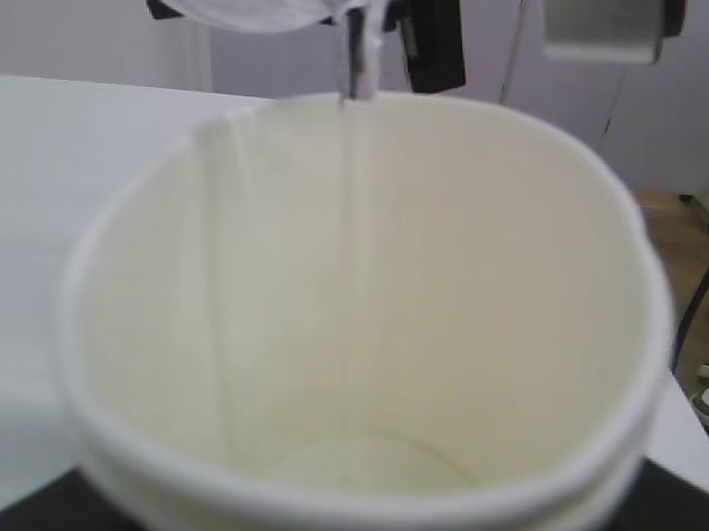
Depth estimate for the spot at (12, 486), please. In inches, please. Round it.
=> I'd say 7 in.
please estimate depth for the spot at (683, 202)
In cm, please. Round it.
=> Approximately 190 cm.
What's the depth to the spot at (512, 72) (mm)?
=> 1632 mm, roughly.
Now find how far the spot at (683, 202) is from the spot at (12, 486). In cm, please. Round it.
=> Roughly 210 cm.
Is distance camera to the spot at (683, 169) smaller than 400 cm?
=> yes
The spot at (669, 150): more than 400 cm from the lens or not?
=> no
